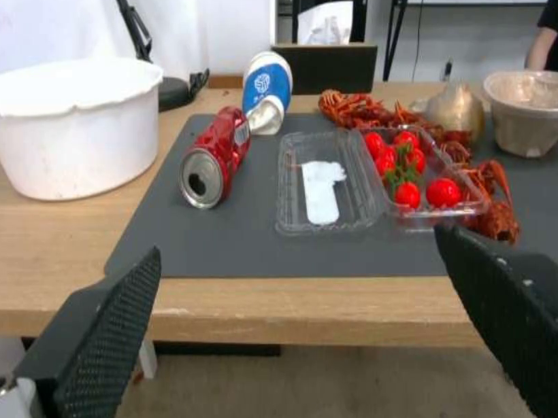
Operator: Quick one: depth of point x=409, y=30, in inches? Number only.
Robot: 108.6
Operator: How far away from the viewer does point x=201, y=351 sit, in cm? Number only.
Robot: 120.6
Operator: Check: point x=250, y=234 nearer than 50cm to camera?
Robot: Yes
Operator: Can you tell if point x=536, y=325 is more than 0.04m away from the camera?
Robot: Yes
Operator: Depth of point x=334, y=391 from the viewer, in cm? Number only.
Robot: 111.3
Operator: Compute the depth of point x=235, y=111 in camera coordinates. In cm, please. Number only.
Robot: 45.3
